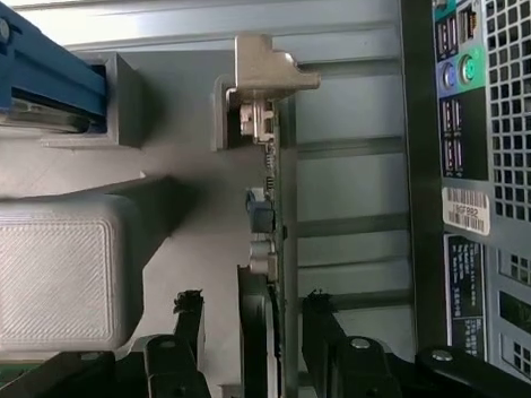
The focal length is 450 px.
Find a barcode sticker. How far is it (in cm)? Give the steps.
Location: (464, 205)
Edge pixels: (466, 190), (466, 228)
Apparent size = 228 − 190 = 38 px
Actual size ≈ 1.7 cm
Depth = focal length × actual size / apparent size = 450 × 1.7 / 38 = 20.1 cm
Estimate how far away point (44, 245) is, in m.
0.082
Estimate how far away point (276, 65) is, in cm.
10.0
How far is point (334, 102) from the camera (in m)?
0.224
